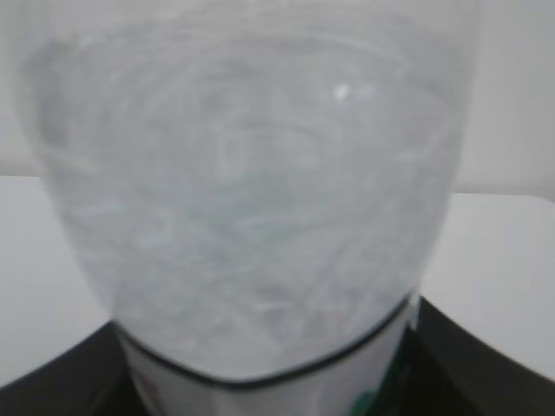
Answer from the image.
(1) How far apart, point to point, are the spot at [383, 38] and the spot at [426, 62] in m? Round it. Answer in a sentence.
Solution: The Euclidean distance from the spot at [383, 38] to the spot at [426, 62] measures 0.04 m.
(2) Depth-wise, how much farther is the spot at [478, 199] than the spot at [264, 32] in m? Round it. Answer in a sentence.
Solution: Behind the spot at [264, 32], at a greater camera distance, sits the spot at [478, 199], by 0.09 m.
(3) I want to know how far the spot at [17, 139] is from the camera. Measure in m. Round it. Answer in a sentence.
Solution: Relative to the camera, the spot at [17, 139] sits at a depth of 0.43 m.
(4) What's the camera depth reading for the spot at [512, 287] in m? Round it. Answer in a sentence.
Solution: The camera is separated from the spot at [512, 287] by 0.33 m.
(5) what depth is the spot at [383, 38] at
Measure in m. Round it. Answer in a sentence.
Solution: Measured from the camera, the spot at [383, 38] is 0.35 m away.
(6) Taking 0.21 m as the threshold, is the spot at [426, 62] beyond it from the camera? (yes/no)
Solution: Yes.
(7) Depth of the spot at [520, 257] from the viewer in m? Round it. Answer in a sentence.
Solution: The estimated depth of the spot at [520, 257] from the camera is 0.36 m.
